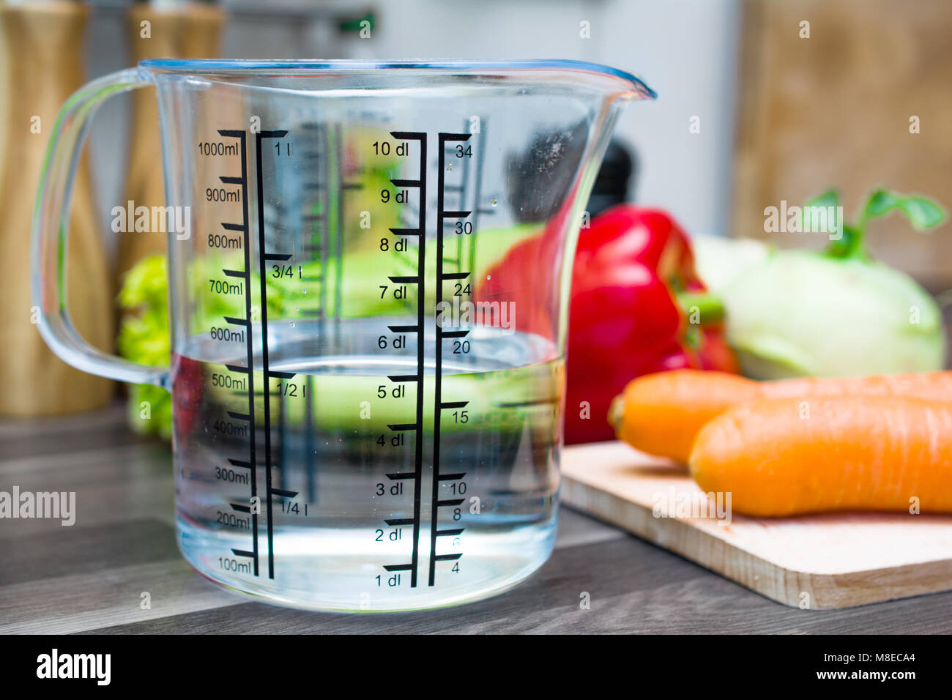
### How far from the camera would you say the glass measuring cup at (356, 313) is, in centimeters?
Looks like 36.9 cm.

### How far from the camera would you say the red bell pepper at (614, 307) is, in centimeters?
Looks like 56.2 cm.

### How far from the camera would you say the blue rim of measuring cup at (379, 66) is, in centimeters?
Looks like 33.7 cm.

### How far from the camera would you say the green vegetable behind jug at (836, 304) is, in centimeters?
Looks like 60.8 cm.

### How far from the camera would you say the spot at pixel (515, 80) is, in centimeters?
Looks like 35.5 cm.

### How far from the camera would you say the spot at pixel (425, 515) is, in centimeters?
Looks like 36.2 cm.

